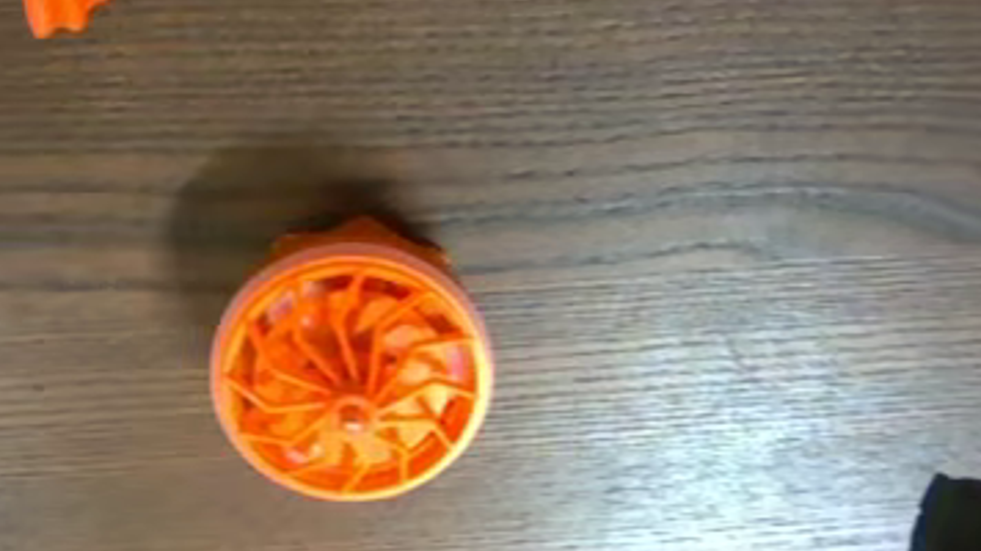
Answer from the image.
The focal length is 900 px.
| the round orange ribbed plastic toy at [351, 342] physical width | 2.0 inches |
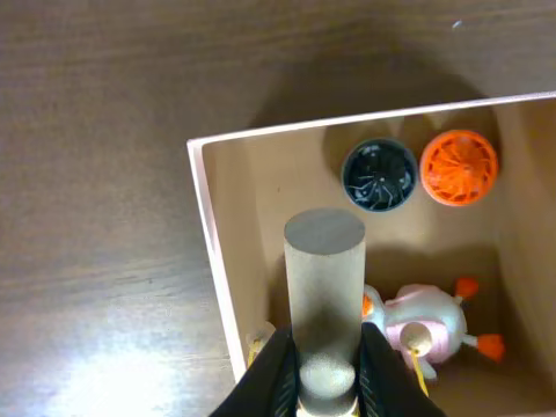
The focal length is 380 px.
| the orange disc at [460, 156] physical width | 2.0 inches |
